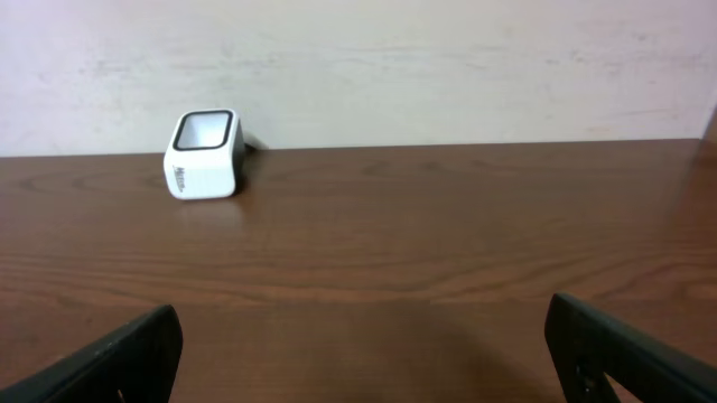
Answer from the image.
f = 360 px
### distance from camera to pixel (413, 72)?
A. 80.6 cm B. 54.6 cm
B

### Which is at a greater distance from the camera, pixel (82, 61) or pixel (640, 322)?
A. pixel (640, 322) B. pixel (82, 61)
B

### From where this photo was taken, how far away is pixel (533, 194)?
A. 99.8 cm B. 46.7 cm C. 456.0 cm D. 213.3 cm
B

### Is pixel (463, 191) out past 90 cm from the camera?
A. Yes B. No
B

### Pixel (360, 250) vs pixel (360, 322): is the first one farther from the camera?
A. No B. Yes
B

